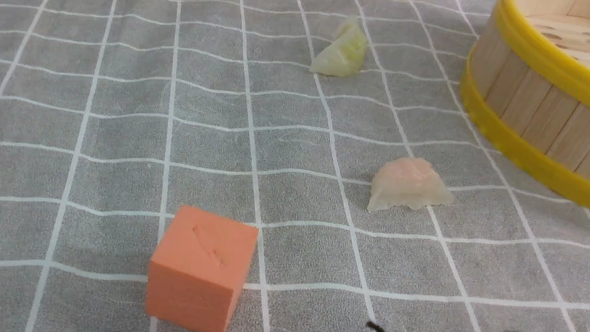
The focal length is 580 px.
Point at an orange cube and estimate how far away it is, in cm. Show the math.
Pixel: (202, 258)
Edge pixels: (178, 325), (217, 215)
Size in pixels = sqrt((217 - 178)^2 + (325 - 215)^2) = 117 px
True size ≈ 4.7 cm
Distance = focal length * true size / size in pixels = 580 * 4.7 / 117 = 23.3 cm
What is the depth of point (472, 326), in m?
0.261
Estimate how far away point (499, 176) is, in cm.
34.3
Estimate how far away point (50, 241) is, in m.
0.262
